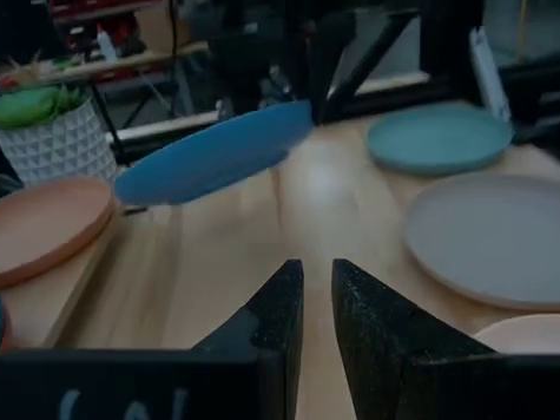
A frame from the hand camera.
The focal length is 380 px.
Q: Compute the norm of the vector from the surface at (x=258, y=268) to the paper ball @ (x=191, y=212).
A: There isn't a paper ball in this view.
